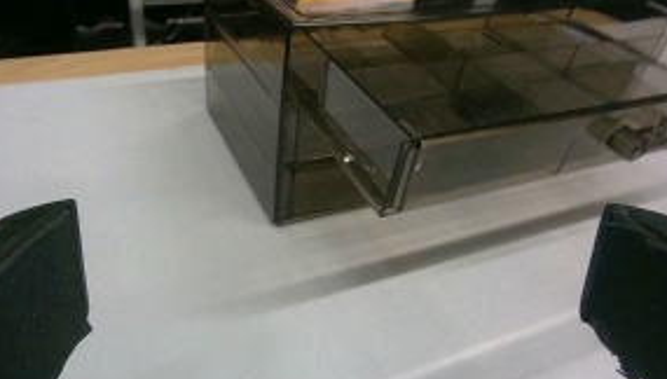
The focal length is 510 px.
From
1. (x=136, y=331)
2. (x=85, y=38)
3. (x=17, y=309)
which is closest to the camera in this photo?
(x=17, y=309)

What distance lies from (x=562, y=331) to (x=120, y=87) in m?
0.317

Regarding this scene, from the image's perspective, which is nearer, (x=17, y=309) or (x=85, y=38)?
(x=17, y=309)

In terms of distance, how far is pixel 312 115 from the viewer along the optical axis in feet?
0.707

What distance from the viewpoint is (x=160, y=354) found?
0.630 ft

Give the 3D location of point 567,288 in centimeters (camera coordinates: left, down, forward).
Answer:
(-11.0, 4.8, 25.1)

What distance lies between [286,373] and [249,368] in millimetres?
15

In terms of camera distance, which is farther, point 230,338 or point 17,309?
point 230,338

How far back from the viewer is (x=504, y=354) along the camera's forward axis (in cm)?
21.5

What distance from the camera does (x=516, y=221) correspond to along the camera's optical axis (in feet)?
0.952

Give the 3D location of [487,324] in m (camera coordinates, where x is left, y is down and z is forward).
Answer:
(-0.067, 0.059, 0.228)

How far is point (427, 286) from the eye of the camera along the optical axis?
0.790ft

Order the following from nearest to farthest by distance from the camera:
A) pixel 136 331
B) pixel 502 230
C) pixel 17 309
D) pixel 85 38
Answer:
1. pixel 17 309
2. pixel 136 331
3. pixel 502 230
4. pixel 85 38

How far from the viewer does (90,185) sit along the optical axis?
267mm

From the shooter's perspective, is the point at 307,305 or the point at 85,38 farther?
the point at 85,38

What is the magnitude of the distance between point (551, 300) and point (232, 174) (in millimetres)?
177

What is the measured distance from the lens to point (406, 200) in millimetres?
171

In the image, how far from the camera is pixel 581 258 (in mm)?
270

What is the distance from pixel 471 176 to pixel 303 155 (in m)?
0.089

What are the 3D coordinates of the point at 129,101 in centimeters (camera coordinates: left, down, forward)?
(14.3, -6.2, 34.5)

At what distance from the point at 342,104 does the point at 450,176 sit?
49 millimetres

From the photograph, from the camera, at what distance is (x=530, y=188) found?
0.317 m

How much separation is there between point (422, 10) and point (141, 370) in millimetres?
193
